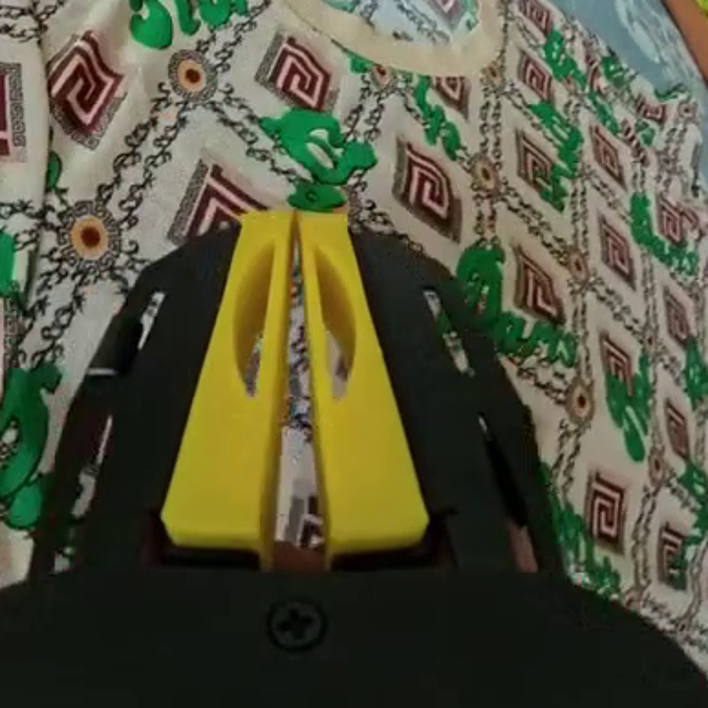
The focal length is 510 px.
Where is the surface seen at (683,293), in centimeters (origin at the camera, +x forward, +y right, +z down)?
(36.0, 25.9, -3.5)

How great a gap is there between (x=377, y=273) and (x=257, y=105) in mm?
138

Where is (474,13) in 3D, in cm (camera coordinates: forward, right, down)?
(28.9, 8.8, -22.1)

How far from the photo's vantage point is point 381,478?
0.074 m

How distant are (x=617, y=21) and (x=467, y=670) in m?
0.604

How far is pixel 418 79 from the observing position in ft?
0.821

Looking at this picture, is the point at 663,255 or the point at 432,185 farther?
the point at 663,255

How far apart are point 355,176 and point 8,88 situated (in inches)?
5.88

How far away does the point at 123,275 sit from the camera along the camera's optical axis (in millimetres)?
163

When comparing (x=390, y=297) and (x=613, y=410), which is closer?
(x=390, y=297)

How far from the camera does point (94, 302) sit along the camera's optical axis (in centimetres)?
15.6

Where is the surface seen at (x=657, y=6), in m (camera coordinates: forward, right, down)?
(0.547, 0.452, -0.456)

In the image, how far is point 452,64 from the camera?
10.53 inches

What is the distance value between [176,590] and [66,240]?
139 millimetres

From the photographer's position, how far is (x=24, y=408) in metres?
0.141

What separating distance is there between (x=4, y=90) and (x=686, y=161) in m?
0.527

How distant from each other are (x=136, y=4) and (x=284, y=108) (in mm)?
82

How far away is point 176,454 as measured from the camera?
0.239 feet

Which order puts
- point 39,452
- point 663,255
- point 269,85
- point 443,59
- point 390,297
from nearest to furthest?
1. point 390,297
2. point 39,452
3. point 269,85
4. point 443,59
5. point 663,255

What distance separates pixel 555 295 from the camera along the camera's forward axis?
27.5 cm

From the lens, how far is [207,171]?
0.183 m

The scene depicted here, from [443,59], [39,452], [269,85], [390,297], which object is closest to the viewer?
[390,297]

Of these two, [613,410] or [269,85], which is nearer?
[269,85]
